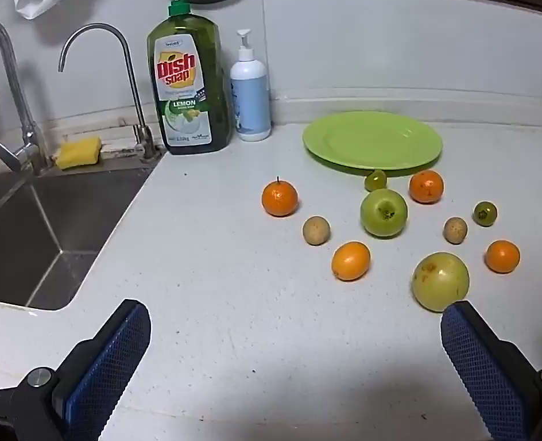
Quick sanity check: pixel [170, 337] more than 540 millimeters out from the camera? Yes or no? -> no
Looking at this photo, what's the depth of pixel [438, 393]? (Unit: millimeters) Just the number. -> 211
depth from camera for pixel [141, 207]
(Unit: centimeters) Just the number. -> 44.9
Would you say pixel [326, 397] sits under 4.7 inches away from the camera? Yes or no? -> no
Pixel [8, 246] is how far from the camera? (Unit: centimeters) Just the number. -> 56.1
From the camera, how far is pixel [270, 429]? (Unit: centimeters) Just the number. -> 20.8
